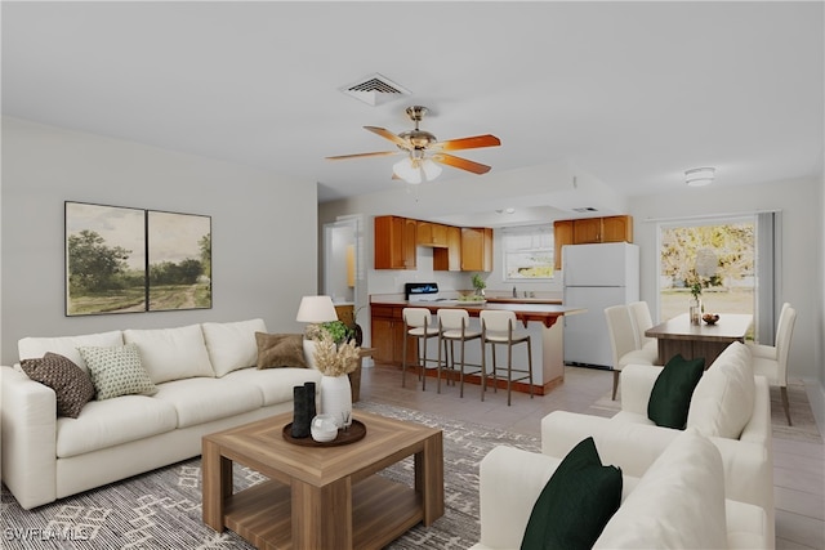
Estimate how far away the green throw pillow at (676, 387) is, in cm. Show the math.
Edges: (682, 356), (659, 426)
Real span ≈ 34.4 cm
Apparent span = √((682 − 659)² + (426 − 356)²) = 74 px
Focal length ≈ 470 px
Distance = focal length × real span ÷ apparent span = 470 × 34.4 ÷ 74 = 218.5 cm
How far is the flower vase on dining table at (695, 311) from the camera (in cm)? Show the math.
Edges: (695, 297), (695, 325)
Real span ≈ 28.7 cm
Apparent span = 325 − 297 = 28 px
Distance = focal length × real span ÷ apparent span = 470 × 28.7 ÷ 28 = 481.8 cm
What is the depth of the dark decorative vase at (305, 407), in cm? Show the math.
Edges: (305, 382), (303, 438)
Real span ≈ 28.6 cm
Apparent span = √((305 − 303)² + (438 − 382)²) = 56 px
Distance = focal length × real span ÷ apparent span = 470 × 28.6 ÷ 56 = 240.0 cm
